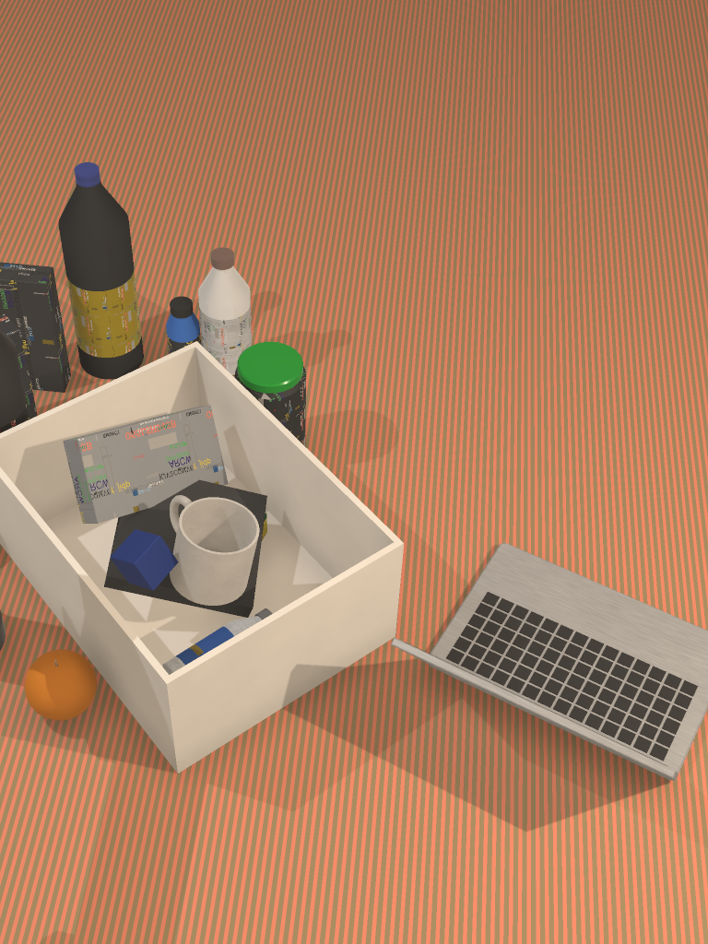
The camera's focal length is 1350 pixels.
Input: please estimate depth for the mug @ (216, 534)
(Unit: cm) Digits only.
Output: 154
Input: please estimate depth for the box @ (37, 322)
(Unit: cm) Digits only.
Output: 174
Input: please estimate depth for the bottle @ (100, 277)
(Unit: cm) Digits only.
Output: 172
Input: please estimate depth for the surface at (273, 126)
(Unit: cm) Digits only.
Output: 228
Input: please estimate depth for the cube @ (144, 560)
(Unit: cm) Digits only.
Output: 145
